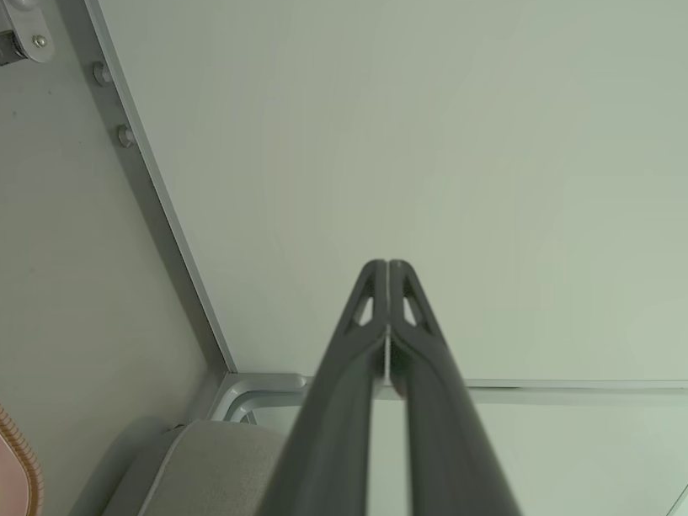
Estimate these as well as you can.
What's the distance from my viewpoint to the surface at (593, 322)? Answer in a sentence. Along the camera's viewing axis, the surface at (593, 322) is 0.722 m out.
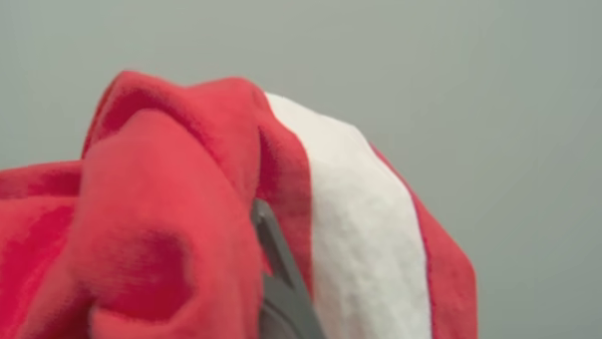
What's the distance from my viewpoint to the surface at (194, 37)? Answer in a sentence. Along the camera's viewing axis, the surface at (194, 37) is 0.580 m out.
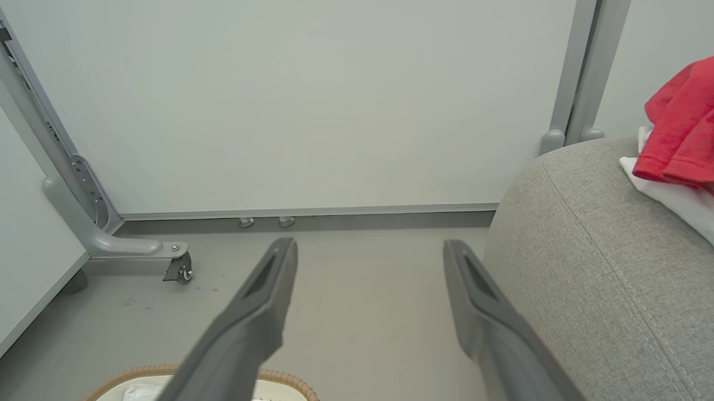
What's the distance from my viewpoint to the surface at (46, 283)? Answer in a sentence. Along the camera's viewing axis, the surface at (46, 283) is 0.650 m out.
